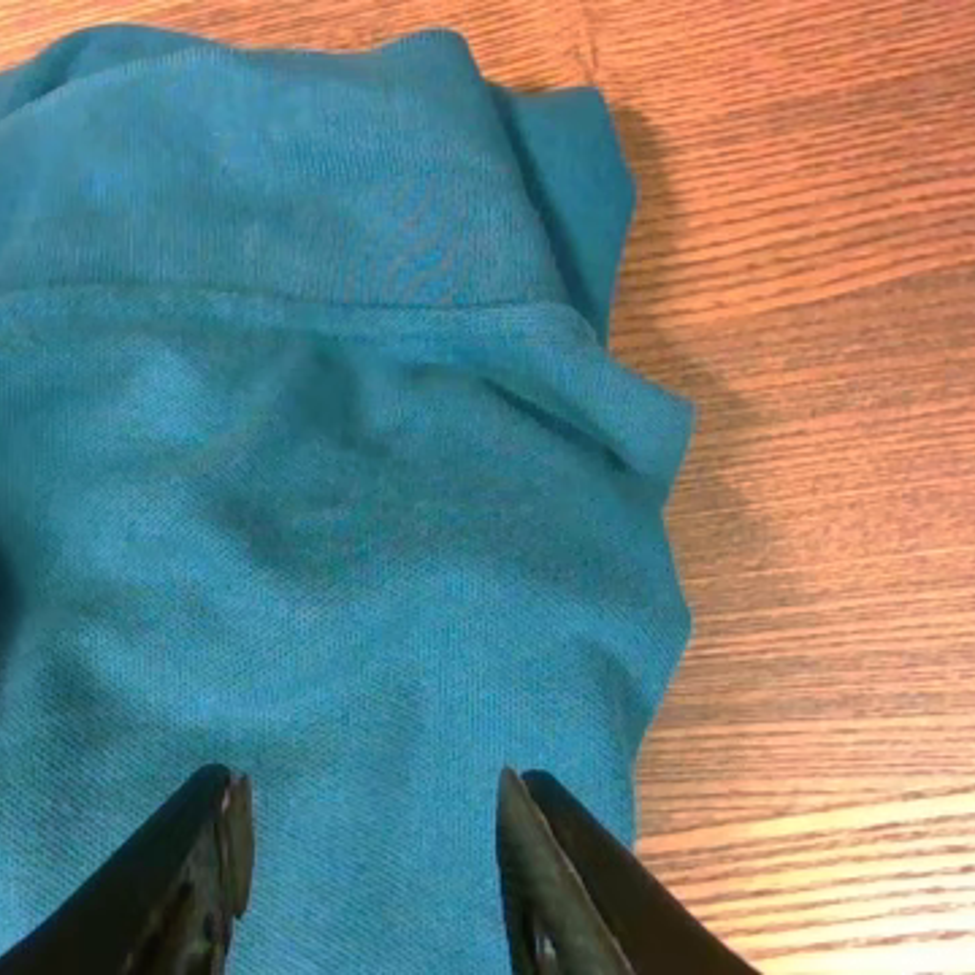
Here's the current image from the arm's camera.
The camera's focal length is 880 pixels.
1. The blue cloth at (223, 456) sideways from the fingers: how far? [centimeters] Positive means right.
-4
